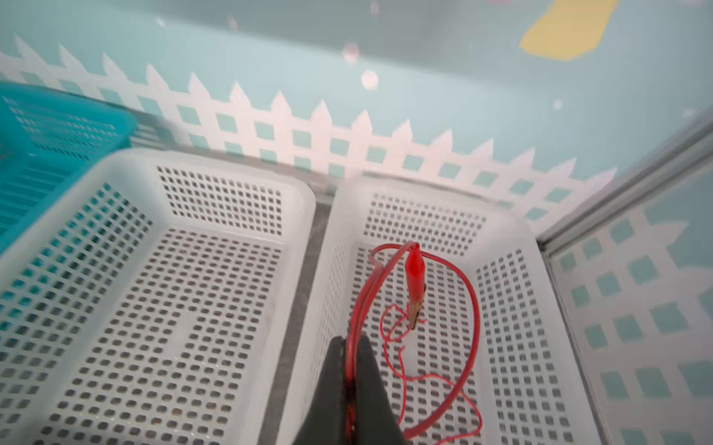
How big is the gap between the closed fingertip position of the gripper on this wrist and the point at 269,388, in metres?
0.145

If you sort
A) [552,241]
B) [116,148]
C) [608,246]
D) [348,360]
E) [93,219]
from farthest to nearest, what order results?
1. [552,241]
2. [608,246]
3. [116,148]
4. [93,219]
5. [348,360]

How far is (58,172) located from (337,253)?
1.545 feet

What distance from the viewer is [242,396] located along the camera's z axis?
27.2 centimetres

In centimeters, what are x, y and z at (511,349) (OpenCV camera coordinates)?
(19.3, 15.4, 29.9)

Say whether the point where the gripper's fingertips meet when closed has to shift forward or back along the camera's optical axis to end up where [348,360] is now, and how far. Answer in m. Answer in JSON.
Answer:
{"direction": "back", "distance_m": 0.022}

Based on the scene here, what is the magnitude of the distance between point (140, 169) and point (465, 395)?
485mm

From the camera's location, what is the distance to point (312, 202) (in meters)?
0.307

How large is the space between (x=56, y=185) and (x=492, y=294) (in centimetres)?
66.7

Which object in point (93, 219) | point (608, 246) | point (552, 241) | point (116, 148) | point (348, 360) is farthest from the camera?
point (552, 241)

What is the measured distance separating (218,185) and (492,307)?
15.85 inches

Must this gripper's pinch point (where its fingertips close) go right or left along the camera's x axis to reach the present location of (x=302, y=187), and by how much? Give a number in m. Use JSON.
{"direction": "left", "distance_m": 0.059}

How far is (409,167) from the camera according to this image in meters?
0.405

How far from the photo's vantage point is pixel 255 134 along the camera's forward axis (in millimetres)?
399

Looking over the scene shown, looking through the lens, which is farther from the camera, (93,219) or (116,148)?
(116,148)

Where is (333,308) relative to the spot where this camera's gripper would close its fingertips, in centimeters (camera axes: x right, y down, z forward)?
(-1.9, 5.4, 19.5)

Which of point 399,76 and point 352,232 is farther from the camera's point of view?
point 352,232

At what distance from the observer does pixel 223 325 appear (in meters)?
0.311

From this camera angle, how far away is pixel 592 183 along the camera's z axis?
1.237 ft

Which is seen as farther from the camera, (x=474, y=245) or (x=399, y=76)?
(x=474, y=245)

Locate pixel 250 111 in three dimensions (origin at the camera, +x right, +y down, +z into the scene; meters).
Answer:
(-0.149, -0.140, 0.371)

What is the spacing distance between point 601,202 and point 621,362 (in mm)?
213

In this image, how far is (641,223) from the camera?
0.350 metres

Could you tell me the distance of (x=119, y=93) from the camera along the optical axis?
378 mm

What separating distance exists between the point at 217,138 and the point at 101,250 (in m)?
0.213

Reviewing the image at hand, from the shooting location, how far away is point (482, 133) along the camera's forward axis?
0.344 m

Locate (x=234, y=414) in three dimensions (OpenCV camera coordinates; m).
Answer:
(-0.122, 0.200, 0.263)
